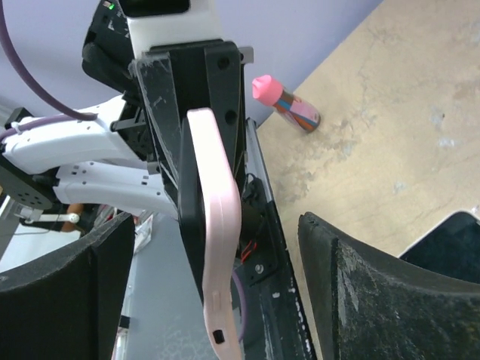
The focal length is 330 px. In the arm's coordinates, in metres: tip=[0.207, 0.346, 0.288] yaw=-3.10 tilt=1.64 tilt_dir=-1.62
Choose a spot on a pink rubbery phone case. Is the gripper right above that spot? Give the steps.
Pink rubbery phone case: at (222, 201)
Where the gripper would land: (478, 345)
Offset right in the picture: about 0.022 m (measured parallel to the ground, though from here the point appears left of the landing spot)
Offset up in the picture: about -0.015 m (measured parallel to the ground, though from here the point appears above the landing spot)
Picture right, in the arm's axes = (cos(yaw), sin(yaw)) = (cos(-3.10), sin(-3.10)) = (-0.999, -0.042)
Picture up, in the arm's axes = (-sin(yaw), cos(yaw)) = (0.042, -0.999)
Move = offset right * picture right + offset up * picture up = 0.022 * (-0.999, -0.042) + (-0.015) * (0.042, -0.999) = (-0.023, 0.014) m
Goal = tip + move = (0.207, 0.346) + (-0.023, 0.014) = (0.184, 0.360) m
Length of the move = sqrt((-0.023)^2 + 0.014^2) = 0.027 m
Lined up (within 0.02 m)? 0.027 >= 0.02, so no
